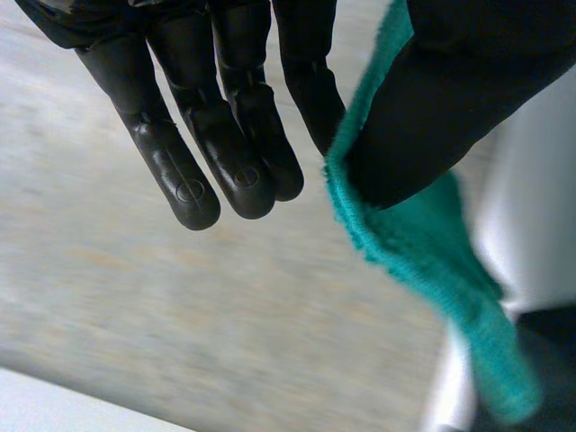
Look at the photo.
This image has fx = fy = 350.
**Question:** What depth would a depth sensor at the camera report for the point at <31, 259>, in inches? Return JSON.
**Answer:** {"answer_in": 24}

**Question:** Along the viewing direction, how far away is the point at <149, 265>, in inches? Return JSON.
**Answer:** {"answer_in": 23}

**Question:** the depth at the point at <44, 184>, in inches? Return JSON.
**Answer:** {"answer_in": 24}

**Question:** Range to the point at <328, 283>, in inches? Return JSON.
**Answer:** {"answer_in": 23}

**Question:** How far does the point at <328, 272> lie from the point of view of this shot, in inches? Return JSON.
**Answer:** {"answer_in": 23}

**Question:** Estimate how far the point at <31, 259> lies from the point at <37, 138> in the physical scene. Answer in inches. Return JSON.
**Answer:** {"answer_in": 8}

